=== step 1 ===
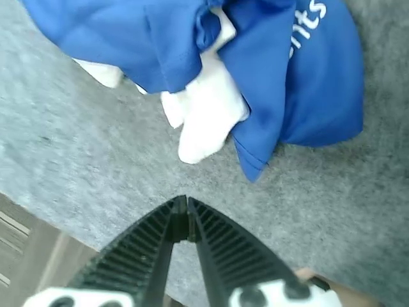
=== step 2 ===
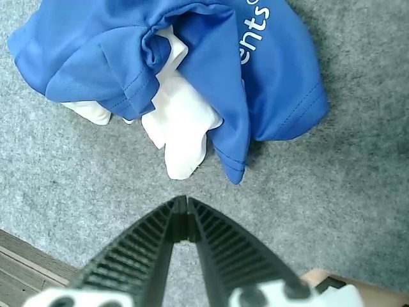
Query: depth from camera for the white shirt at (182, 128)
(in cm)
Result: About 22.3 cm
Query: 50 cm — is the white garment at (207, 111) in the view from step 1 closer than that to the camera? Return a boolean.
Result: True
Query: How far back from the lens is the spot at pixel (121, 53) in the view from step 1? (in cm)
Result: About 18.6 cm
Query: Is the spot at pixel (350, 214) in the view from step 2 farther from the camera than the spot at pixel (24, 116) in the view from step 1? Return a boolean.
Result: False
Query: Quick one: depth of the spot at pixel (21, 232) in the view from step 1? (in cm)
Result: About 112.7 cm
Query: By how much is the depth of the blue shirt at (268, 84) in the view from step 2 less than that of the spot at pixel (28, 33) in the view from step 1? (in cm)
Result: 6.6 cm
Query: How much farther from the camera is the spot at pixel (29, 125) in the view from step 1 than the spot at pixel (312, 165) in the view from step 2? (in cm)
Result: 5.9 cm
